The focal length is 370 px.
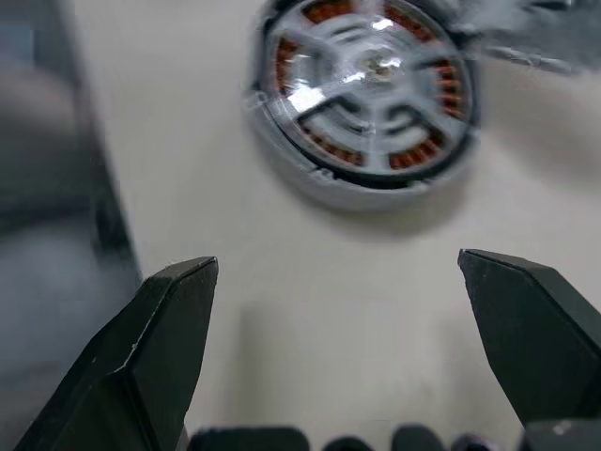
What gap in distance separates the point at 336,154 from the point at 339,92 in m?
0.025

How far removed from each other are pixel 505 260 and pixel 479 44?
118mm

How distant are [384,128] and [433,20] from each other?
55mm

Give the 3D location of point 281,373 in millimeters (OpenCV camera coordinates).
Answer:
(-6, 52, 131)

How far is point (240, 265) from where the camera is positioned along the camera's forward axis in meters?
0.141

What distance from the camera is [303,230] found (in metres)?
0.149

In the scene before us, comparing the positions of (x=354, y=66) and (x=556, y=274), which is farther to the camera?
(x=354, y=66)

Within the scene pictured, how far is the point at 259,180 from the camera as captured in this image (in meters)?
0.152

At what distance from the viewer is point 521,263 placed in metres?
0.082

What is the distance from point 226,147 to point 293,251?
0.168 feet

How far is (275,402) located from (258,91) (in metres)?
0.115

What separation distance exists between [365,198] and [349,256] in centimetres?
2.4

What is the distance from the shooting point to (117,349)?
0.060 metres

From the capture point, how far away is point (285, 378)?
13.1 centimetres

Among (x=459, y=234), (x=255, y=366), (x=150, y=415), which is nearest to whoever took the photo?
(x=150, y=415)

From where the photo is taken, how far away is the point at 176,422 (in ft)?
0.235

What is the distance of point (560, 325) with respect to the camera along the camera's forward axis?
0.213 ft

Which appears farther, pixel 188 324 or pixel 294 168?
pixel 294 168

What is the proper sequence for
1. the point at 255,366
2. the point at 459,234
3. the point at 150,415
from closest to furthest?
the point at 150,415
the point at 255,366
the point at 459,234

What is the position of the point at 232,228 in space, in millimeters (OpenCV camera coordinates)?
(-25, 1, 145)

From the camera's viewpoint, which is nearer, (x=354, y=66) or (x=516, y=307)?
(x=516, y=307)

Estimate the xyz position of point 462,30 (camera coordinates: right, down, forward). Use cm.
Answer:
(7.0, -8.3, 15.6)

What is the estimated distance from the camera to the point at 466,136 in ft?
0.490
